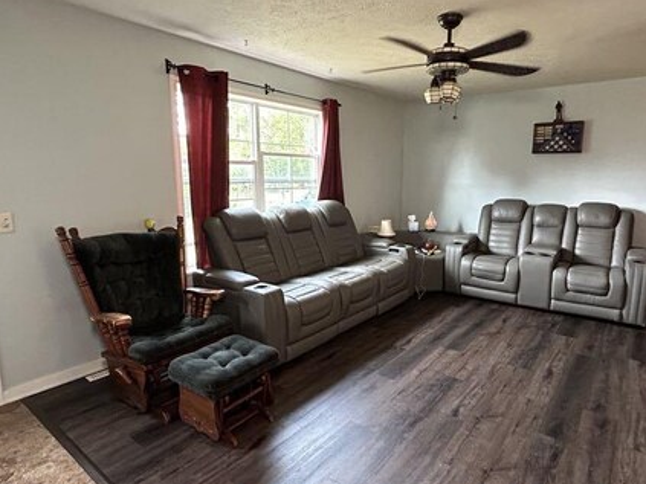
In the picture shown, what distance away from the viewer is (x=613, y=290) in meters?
3.55

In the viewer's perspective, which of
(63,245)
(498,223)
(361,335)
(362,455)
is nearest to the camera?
(362,455)

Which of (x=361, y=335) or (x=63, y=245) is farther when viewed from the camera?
(x=361, y=335)

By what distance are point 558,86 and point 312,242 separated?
3268 mm

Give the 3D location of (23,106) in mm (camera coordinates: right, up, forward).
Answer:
(-1712, 786, 2534)

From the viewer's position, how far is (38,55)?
2.56 metres

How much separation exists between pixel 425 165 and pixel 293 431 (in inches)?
168

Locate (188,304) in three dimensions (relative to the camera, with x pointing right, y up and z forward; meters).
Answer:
(-0.92, -0.43, 2.96)

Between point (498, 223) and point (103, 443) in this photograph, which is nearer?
point (103, 443)

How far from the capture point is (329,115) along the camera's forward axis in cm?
442

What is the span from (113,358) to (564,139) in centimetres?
473

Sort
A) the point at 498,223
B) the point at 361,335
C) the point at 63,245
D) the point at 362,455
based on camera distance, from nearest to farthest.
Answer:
the point at 362,455 → the point at 63,245 → the point at 361,335 → the point at 498,223

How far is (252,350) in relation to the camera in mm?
2408

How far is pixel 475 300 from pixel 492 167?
5.75 ft

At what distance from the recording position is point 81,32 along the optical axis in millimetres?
2704

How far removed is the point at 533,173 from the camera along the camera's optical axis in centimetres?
475

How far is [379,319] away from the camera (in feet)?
12.8

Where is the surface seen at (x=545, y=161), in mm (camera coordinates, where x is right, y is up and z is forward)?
(2609, 944, 4643)

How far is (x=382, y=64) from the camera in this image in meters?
3.76

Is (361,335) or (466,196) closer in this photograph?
(361,335)

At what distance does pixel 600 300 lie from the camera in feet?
11.9

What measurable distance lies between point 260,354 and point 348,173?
3.05m

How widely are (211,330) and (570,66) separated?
3.79 metres
